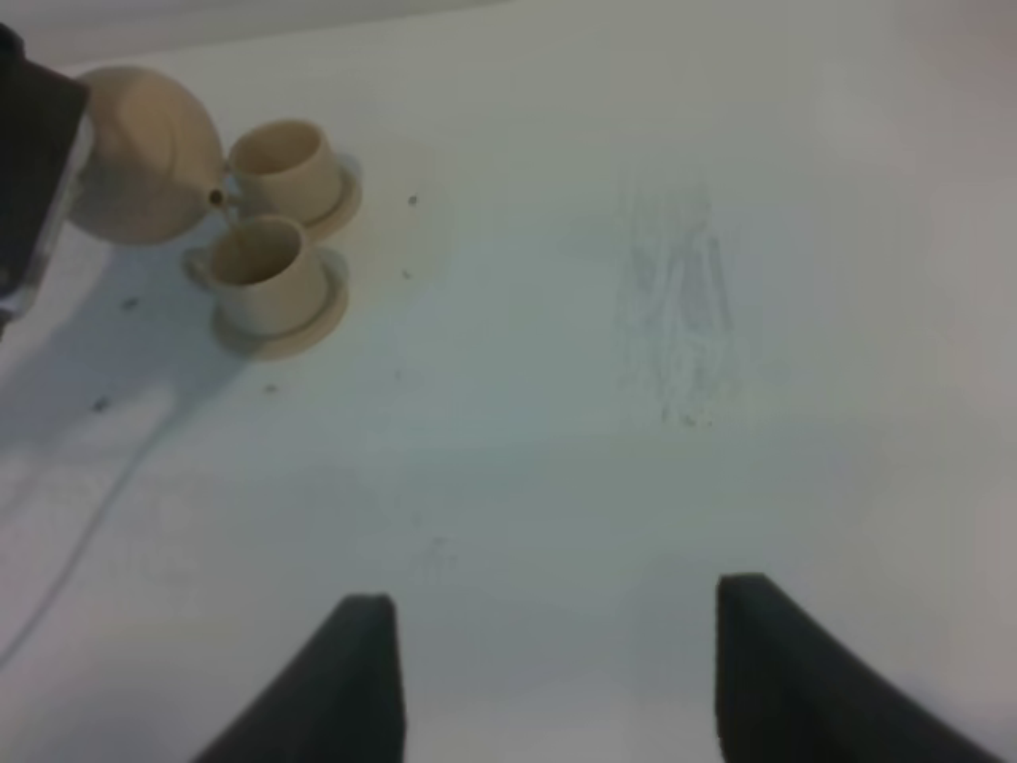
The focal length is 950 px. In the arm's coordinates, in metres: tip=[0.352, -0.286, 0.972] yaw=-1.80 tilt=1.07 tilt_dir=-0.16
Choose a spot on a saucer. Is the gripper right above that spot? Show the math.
Saucer: pixel (291, 345)
Going straight down, the gripper lands: below the image
Gap right in the image ≈ -0.157 m
Gap up in the image ≈ 0.294 m
Image right, in the arm's axes = (cos(yaw), sin(yaw)) = (cos(-1.80), sin(-1.80)) = (-0.227, -0.974)
Image up, in the arm's axes = (-sin(yaw), cos(yaw)) = (0.974, -0.227)
Move = gap right × image right + gap up × image up = -0.157 × (-0.227, -0.974) + 0.294 × (0.974, -0.227) = (0.322, 0.086) m
Target = tip + move = (0.352, -0.286) + (0.322, 0.086) = (0.674, -0.200) m
Length of the move = √(0.322² + 0.086²) = 0.333 m
Lined up (within 0.02 m)? 0.333 ≥ 0.02, so no
